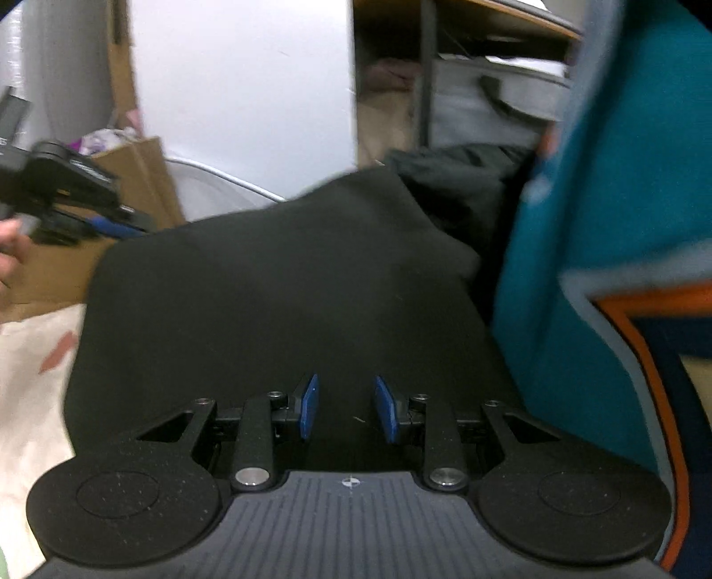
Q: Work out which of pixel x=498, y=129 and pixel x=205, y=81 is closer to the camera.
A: pixel x=205, y=81
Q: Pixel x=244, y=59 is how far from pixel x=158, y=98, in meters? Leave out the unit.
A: 0.104
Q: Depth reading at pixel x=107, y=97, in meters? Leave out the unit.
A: 0.465
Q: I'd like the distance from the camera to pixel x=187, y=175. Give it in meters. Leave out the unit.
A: 0.328
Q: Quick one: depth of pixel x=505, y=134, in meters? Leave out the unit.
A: 0.434
